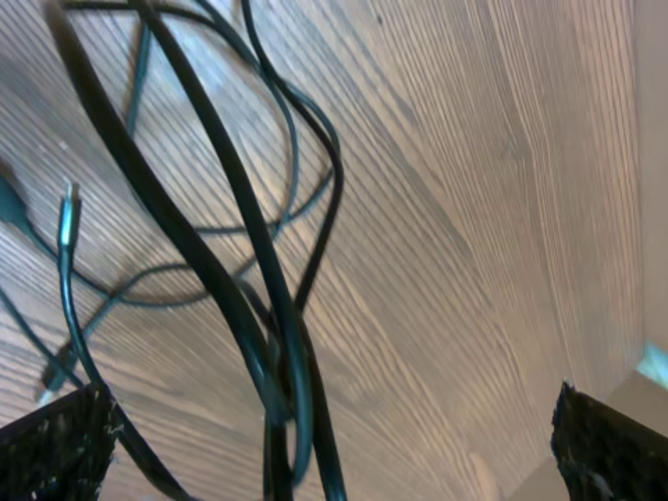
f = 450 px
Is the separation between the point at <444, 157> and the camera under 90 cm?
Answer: Yes
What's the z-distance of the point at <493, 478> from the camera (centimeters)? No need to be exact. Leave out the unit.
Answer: 75
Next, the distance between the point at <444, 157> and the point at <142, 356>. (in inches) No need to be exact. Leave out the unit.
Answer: 11
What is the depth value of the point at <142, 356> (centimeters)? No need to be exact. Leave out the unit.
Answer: 33
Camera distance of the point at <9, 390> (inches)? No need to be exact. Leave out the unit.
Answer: 12
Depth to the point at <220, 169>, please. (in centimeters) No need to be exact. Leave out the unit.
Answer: 30
